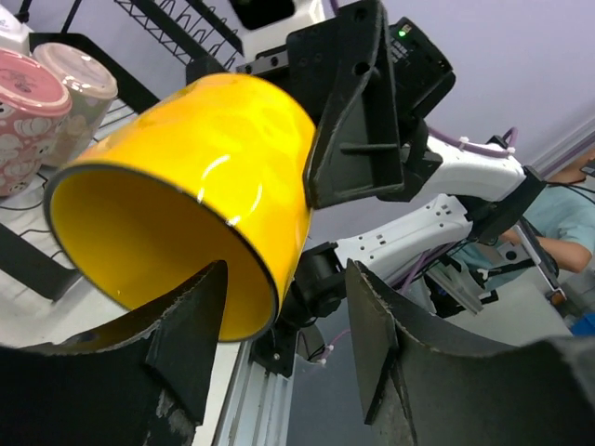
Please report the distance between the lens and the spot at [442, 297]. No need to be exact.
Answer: ~153 cm.
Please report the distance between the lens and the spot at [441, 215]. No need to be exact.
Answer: ~51 cm.
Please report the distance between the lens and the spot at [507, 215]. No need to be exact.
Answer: ~48 cm.
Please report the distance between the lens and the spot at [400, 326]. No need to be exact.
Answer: ~8 cm.
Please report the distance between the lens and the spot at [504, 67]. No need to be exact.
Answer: ~67 cm.
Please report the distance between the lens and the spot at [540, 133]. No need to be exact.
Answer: ~72 cm.
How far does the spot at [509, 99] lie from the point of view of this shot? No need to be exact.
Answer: ~69 cm.
